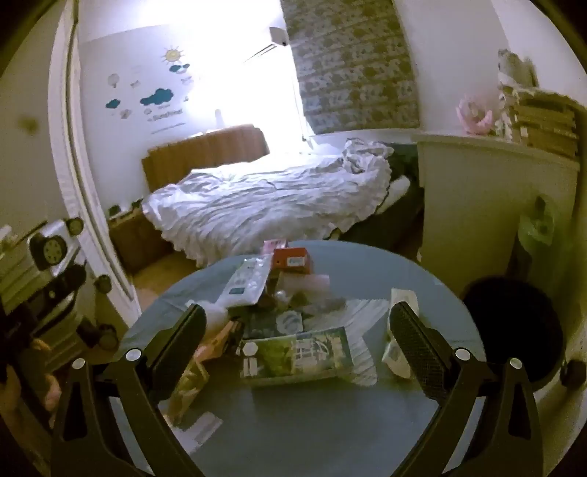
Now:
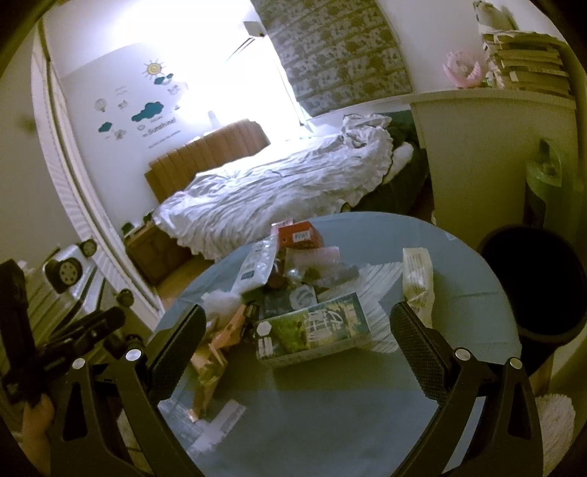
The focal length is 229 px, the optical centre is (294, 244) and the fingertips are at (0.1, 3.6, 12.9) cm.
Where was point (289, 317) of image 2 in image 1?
[276, 341]
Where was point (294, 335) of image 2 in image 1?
[280, 359]
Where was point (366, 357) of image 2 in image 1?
[345, 388]
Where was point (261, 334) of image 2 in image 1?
[247, 354]
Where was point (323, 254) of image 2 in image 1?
[313, 281]
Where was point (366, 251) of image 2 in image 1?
[354, 285]
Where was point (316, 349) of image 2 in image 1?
[299, 375]
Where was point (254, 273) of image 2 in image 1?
[244, 291]
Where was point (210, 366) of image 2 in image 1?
[191, 377]
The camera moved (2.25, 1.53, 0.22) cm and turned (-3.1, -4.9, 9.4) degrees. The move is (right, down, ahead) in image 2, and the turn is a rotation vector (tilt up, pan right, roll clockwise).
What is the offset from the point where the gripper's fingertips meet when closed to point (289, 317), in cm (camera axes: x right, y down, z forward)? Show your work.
Same point in image 1: (276, 341)
Lens distortion: small
Without the rotation = (276, 341) rotated by (3.1, 4.9, -9.4) degrees = (310, 327)
Disparity in x = 310 - 289 = 21 px
Pixels from centre = 310 - 294 = 16 px
Depth = (focal length * move right - pixels from centre * move ahead) / disparity = (229 * 2.25 - 16 * 0.22) / 21 = (515.25 - 3.52) / 21 = 511.73 / 21 = 24.4 cm
Right of the camera ≈ -0.6 cm
Down from the camera ≈ 8.1 cm
From the fingertips = (right, down, depth) - fingertips = (-0.6, 8.1, 24.4) - (0.1, 3.6, 12.9) = (-0.7, 4.5, 11.5) cm
Between the fingers? no
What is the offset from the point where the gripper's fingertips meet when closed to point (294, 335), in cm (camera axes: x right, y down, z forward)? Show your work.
Same point in image 1: (280, 359)
Lens distortion: small
Without the rotation = (280, 359) rotated by (3.1, 4.9, -9.4) degrees = (317, 343)
Disparity in x = 317 - 294 = 23 px
Pixels from centre = 317 - 294 = 23 px
Depth = (focal length * move right - pixels from centre * move ahead) / disparity = (229 * 2.25 - 23 * 0.22) / 23 = (515.25 - 5.06) / 23 = 510.19 / 23 = 22.2 cm
Right of the camera ≈ 0.0 cm
Down from the camera ≈ 9.4 cm
From the fingertips = (right, down, depth) - fingertips = (0.0, 9.4, 22.2) - (0.1, 3.6, 12.9) = (-0.1, 5.8, 9.3) cm
Between the fingers? no
